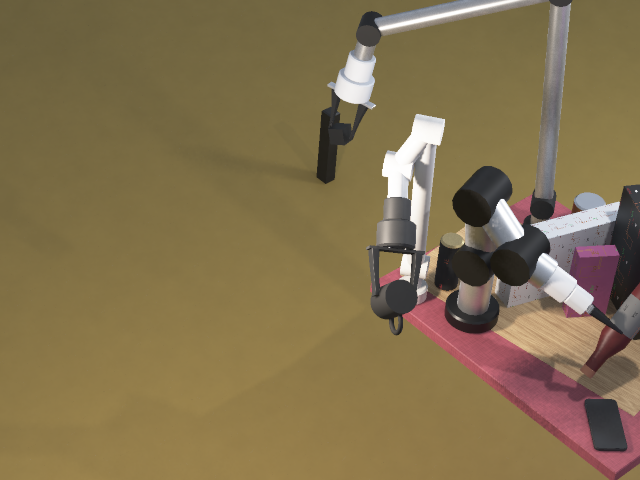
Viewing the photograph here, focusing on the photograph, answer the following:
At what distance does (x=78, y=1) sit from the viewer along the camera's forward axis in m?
5.565

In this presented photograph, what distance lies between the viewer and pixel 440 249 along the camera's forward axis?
349.7 centimetres

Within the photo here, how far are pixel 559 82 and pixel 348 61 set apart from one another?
18.57 inches

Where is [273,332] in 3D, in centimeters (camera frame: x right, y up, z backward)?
(-12.7, -25.3, -433.6)

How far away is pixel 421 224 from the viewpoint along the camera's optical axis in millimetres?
3339

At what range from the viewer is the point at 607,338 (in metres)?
3.268

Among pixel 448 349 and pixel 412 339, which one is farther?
pixel 412 339

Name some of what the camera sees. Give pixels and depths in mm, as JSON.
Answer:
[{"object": "block", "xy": [340, 133], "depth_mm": 3648}, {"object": "box", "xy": [594, 274], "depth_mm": 3442}]

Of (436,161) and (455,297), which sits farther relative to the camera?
(436,161)

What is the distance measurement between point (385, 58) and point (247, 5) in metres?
0.563

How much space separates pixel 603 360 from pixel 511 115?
202.4cm

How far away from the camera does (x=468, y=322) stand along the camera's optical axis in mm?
3436

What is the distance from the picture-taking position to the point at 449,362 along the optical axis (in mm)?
4289

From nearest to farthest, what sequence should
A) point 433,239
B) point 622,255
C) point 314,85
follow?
point 622,255
point 433,239
point 314,85

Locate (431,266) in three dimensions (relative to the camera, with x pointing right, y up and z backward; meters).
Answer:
(0.255, -0.061, -3.622)

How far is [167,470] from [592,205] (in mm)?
1231

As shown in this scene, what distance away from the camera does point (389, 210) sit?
10.362ft

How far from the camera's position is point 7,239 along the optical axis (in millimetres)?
4564
